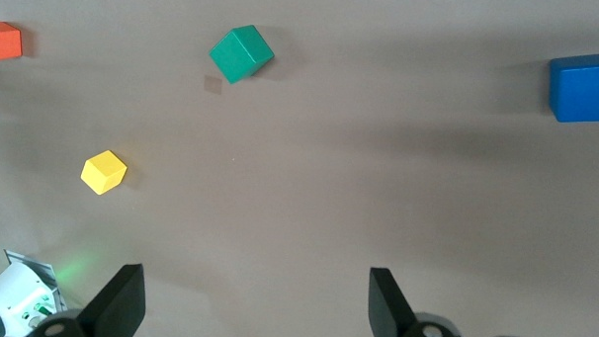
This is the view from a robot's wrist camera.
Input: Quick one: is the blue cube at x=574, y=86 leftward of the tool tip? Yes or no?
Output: no
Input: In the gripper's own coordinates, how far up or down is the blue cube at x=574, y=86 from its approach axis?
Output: 8.3 centimetres up
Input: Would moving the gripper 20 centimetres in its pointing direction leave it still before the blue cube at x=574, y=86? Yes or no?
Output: no
